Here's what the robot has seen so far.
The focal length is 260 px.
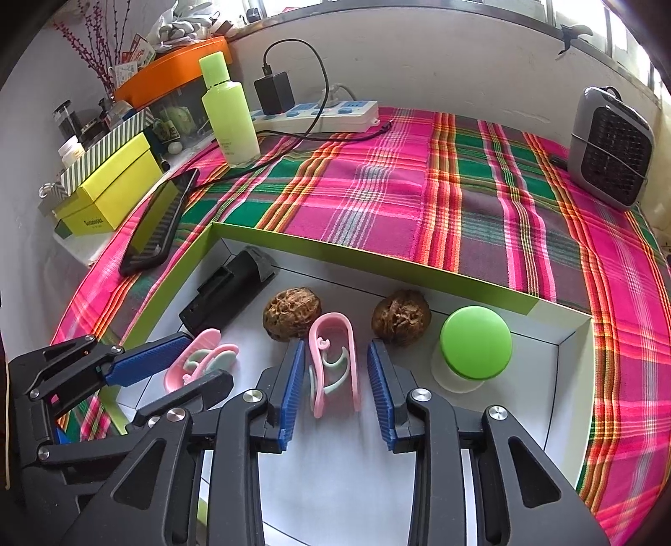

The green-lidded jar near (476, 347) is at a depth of 92mm.
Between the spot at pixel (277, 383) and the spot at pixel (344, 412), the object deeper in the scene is the spot at pixel (344, 412).
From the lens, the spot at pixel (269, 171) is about 264mm away.
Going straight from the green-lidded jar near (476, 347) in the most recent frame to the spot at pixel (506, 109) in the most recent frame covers 479mm.
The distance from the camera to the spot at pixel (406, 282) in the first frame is 126mm.
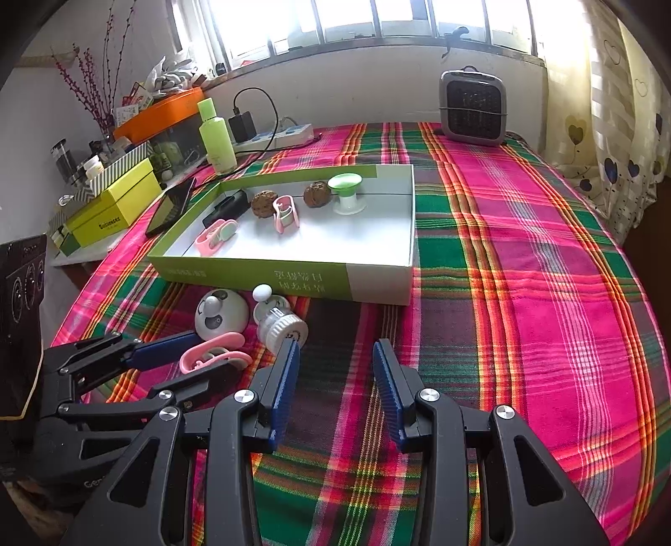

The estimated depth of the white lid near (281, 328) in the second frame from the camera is 140mm.
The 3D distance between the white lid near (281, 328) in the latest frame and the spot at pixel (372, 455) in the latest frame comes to 85mm.
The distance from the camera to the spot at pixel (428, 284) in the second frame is 173mm.
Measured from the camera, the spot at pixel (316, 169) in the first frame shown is 241mm away.
